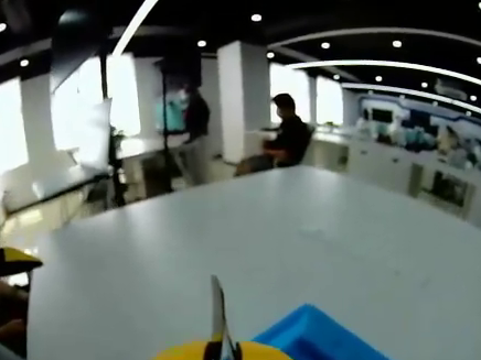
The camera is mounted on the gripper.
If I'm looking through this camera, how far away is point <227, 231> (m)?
0.511 m
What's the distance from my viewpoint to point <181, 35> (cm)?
330.2 cm
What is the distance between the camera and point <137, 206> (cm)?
66.9 cm
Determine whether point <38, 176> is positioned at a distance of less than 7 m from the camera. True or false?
true
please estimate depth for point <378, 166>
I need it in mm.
2133 mm
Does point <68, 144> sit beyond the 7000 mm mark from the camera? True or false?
false
